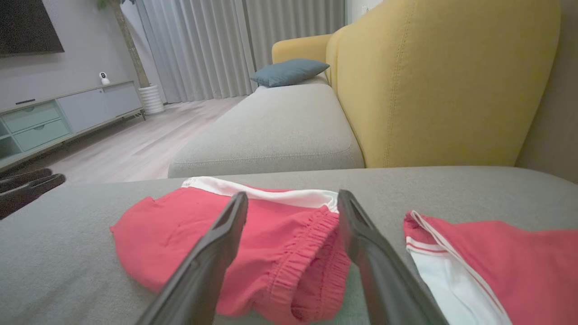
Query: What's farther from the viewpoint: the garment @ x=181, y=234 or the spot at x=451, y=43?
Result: the spot at x=451, y=43
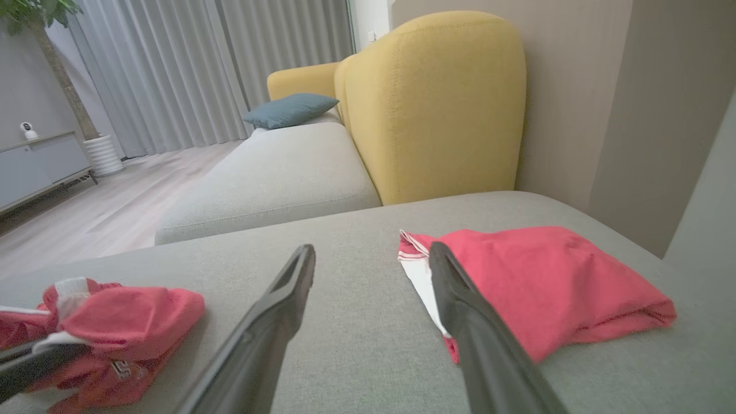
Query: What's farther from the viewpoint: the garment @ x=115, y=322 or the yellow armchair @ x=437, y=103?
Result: the yellow armchair
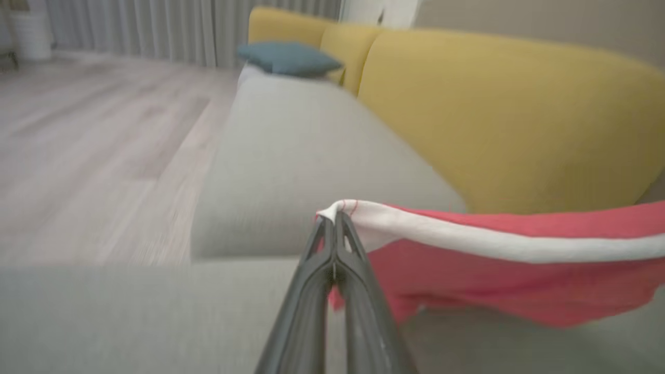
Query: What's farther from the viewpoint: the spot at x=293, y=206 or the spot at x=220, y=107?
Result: the spot at x=220, y=107
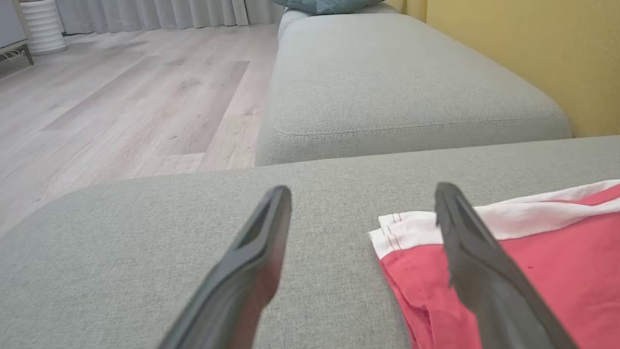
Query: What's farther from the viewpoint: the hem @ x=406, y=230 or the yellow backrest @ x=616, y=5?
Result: the yellow backrest
